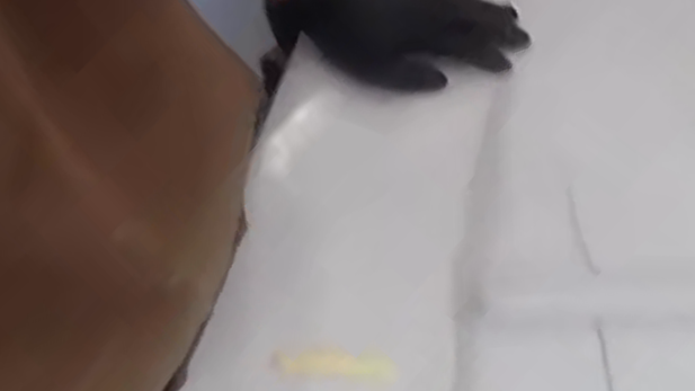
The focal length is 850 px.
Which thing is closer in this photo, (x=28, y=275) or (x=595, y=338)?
(x=28, y=275)

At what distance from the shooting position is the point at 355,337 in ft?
1.943

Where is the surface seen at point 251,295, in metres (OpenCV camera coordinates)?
(-0.067, 0.070, 0.592)

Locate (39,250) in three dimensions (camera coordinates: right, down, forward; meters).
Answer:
(-0.103, 0.018, 0.276)

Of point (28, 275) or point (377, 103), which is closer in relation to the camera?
point (28, 275)

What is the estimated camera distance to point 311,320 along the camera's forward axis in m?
0.591

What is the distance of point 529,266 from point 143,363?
307 millimetres

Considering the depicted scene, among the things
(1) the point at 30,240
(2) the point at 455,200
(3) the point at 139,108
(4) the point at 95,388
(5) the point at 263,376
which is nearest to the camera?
(1) the point at 30,240

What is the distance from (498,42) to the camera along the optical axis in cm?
70.8

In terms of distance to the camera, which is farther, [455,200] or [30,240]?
[455,200]

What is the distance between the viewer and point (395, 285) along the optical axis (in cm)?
60.6

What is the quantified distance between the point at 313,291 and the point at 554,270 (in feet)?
0.570

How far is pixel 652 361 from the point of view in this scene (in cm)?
58.9

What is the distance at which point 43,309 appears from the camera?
0.306m

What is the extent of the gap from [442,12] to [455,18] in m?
0.012

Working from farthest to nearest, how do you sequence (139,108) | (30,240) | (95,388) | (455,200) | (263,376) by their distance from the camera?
(455,200)
(263,376)
(95,388)
(139,108)
(30,240)

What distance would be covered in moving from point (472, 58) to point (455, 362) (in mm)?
248

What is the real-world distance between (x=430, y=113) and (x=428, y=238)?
115 mm

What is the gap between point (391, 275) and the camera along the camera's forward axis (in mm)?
608

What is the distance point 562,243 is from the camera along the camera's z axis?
25.26 inches

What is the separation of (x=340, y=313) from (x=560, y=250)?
0.552 feet

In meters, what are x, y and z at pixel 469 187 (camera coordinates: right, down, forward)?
(0.090, -0.005, 0.654)

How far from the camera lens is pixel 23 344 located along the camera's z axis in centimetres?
31.3
